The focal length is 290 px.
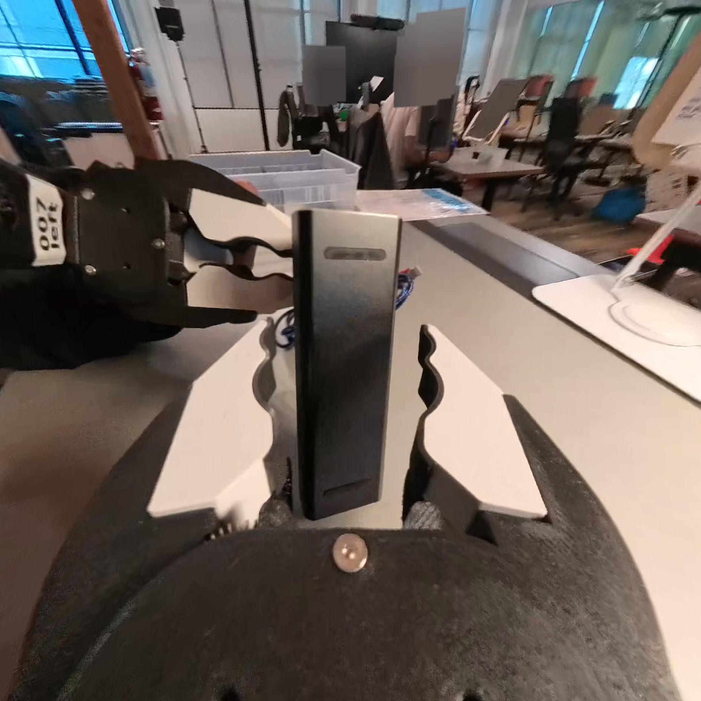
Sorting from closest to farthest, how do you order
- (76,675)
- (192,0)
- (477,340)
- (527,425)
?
1. (76,675)
2. (527,425)
3. (477,340)
4. (192,0)

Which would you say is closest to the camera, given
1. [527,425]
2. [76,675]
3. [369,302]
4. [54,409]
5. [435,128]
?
[76,675]

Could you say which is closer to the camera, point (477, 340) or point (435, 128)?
point (477, 340)

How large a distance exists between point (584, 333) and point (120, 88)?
302.8 centimetres

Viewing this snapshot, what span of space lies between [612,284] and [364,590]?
507 millimetres

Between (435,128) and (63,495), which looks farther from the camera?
(435,128)

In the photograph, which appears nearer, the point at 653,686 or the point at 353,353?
the point at 653,686

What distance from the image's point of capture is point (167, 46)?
4.408 metres

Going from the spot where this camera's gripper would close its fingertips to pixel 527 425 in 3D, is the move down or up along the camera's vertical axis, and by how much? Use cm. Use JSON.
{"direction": "down", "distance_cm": 3.4}

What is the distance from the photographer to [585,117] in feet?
11.968

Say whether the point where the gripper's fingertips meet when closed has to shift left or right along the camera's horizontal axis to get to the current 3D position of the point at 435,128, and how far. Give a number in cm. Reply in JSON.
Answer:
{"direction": "right", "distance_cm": 52.1}

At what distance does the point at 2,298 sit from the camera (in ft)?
0.813

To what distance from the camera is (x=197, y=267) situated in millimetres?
188

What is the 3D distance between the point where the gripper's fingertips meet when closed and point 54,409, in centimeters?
26.8

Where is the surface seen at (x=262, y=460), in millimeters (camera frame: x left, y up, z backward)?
(21, -26, -70)

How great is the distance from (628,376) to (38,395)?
1.770 ft

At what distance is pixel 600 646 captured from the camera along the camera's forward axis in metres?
0.043

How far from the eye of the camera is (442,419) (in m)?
0.083

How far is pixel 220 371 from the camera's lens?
99 millimetres

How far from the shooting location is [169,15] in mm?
3658

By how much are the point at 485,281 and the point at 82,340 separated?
0.485m

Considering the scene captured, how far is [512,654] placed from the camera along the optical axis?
41 mm

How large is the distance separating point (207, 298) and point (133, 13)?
6724mm

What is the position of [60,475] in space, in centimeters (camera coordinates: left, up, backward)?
(20.0, -8.6, -20.3)

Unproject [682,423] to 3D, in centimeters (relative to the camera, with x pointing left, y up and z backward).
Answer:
(-27.6, -6.1, -24.5)

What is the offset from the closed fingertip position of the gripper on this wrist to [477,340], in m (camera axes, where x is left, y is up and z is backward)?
(-0.142, -0.002, -0.170)

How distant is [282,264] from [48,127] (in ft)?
16.607
